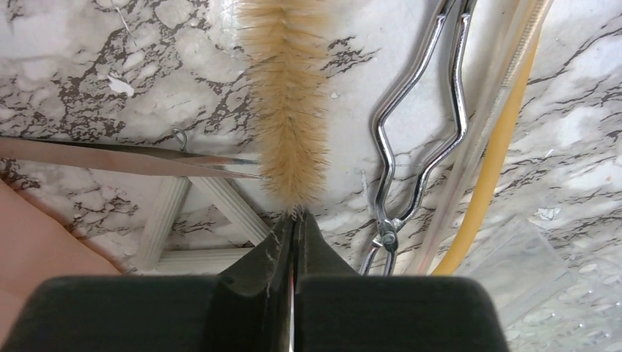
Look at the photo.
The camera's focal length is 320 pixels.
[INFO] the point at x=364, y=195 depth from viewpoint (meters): 0.144
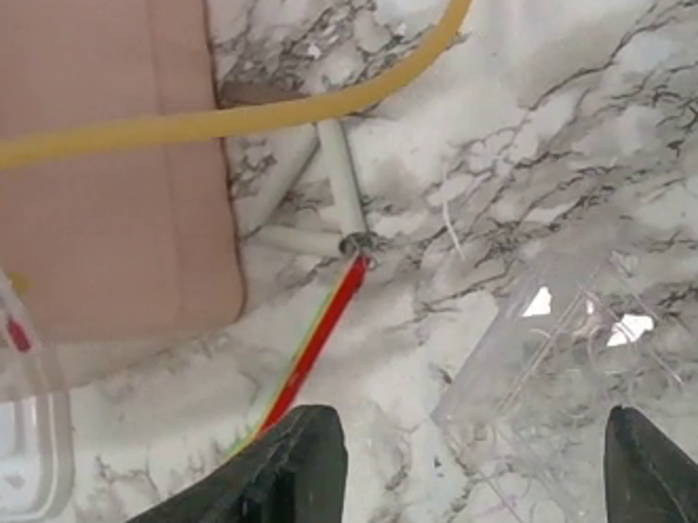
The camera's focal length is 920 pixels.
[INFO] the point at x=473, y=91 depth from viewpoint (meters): 0.359
